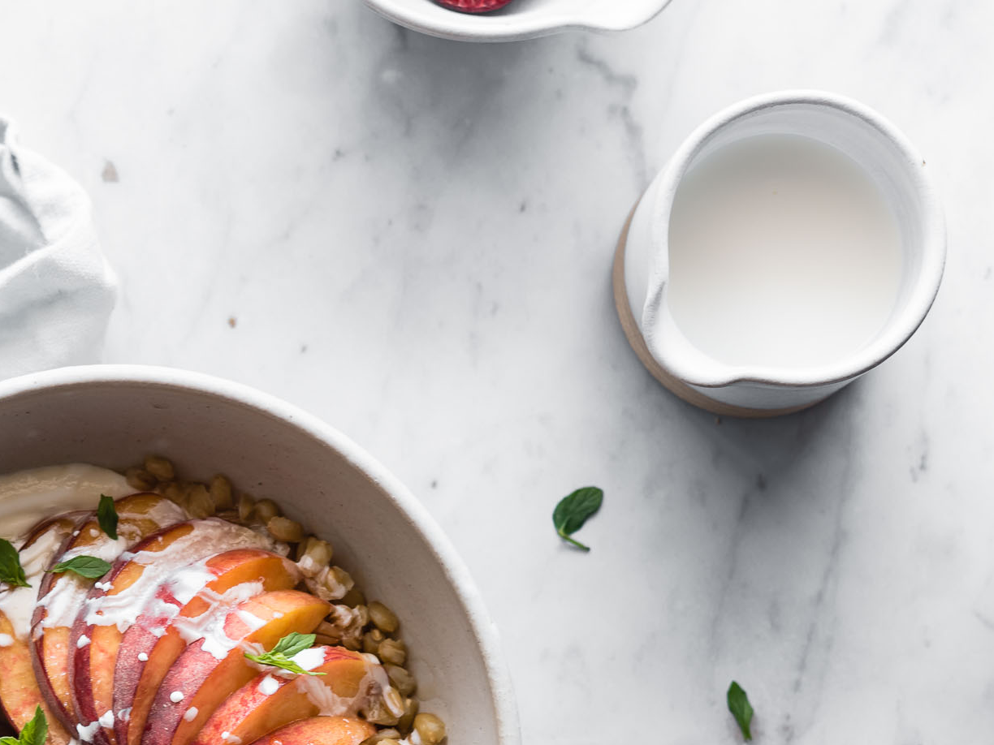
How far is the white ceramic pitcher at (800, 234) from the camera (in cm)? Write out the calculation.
Edges: (614, 257), (945, 257)
Actual span ≈ 7.4 cm
Apparent span = 945 - 614 = 331 px
Focal length ≈ 3690 px
Depth = focal length × actual span / apparent span = 3690 × 7.4 / 331 = 82.5 cm
